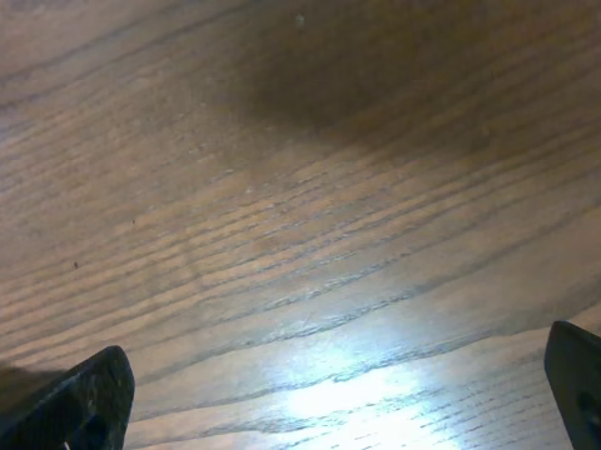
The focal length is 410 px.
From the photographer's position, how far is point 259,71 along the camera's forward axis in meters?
0.18

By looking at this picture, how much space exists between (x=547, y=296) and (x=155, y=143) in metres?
0.19

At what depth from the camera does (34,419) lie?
0.226 feet

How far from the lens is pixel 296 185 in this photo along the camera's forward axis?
0.19m

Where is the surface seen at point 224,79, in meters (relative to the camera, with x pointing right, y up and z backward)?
(-0.034, 0.066, -0.187)

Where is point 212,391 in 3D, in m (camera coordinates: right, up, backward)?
(-0.043, -0.082, -0.201)

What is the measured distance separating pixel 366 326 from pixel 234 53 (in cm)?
13.9

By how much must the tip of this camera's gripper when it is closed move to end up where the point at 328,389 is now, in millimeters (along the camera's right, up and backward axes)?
(8, -44, -97)

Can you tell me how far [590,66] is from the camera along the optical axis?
0.534 feet

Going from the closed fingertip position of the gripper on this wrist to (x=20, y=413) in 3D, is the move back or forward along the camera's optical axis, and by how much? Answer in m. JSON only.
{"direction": "back", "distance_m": 0.026}

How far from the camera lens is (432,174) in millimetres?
176

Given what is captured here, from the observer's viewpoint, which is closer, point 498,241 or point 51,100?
point 498,241

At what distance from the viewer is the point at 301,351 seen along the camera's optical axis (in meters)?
0.19

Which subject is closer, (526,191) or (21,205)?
(526,191)

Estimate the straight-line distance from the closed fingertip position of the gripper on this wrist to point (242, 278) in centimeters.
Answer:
10.5

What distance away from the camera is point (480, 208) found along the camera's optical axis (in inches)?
6.87

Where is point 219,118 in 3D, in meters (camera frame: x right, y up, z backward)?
(-0.037, 0.049, -0.188)

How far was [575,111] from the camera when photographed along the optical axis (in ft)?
0.54

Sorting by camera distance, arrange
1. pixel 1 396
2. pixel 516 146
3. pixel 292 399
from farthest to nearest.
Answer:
pixel 1 396, pixel 292 399, pixel 516 146

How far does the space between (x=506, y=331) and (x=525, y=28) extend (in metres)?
0.13

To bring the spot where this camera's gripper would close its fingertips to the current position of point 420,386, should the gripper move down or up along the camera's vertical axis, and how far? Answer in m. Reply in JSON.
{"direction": "down", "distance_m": 0.041}

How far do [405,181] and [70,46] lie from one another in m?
0.17

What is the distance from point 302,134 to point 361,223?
0.05 meters

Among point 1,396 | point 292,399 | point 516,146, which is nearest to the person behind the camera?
point 516,146

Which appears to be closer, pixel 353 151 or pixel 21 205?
pixel 353 151

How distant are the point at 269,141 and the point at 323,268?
0.06 m

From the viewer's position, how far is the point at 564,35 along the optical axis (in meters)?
0.16
